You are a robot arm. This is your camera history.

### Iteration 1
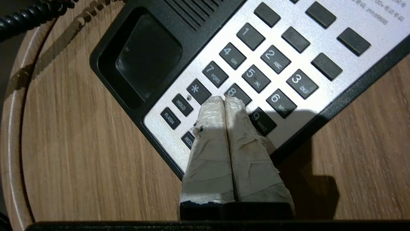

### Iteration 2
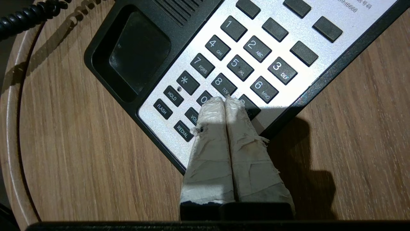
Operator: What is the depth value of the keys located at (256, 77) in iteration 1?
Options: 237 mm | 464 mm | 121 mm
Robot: 121 mm
